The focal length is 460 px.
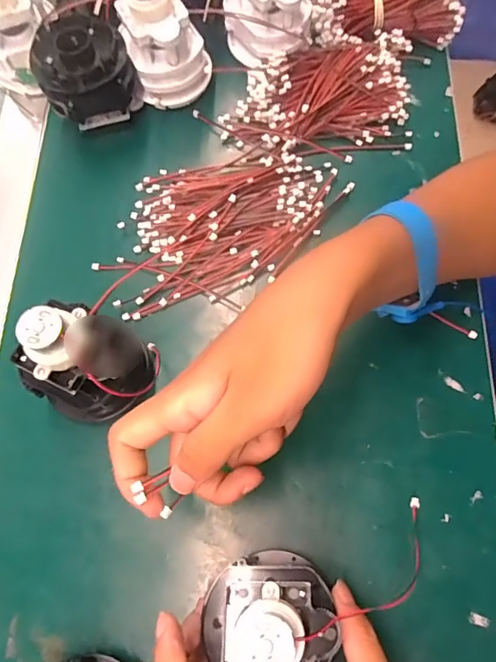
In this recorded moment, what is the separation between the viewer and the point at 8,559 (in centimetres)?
27.9

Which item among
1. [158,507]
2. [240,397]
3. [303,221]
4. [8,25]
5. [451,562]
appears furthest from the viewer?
[8,25]

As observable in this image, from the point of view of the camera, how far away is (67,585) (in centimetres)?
27.6

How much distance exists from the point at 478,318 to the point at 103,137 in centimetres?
33.7

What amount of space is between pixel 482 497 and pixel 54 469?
28.0 centimetres

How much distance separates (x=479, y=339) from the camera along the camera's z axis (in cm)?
31.2

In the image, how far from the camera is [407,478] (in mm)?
282

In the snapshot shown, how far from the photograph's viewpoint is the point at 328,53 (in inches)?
15.96

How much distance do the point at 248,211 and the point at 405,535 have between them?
0.255 m

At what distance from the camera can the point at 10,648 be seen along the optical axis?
0.867 feet

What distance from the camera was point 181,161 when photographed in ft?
1.430

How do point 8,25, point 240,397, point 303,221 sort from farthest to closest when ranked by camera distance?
1. point 8,25
2. point 303,221
3. point 240,397

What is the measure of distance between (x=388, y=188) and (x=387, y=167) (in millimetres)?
20

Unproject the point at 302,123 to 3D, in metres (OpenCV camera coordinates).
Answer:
(0.047, -0.160, 0.391)

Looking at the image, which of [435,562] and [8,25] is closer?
[435,562]

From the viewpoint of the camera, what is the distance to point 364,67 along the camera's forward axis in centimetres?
39.6

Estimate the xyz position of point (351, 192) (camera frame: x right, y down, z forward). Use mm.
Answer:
(84, -103, 373)

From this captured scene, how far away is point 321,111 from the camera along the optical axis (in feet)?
1.284

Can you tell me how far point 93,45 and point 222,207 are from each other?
15.3 centimetres

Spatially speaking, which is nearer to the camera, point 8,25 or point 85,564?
point 85,564

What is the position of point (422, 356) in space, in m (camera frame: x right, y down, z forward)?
(0.125, 0.021, 0.316)

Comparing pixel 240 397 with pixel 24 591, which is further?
pixel 24 591

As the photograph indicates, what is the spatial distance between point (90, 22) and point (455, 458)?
0.415m
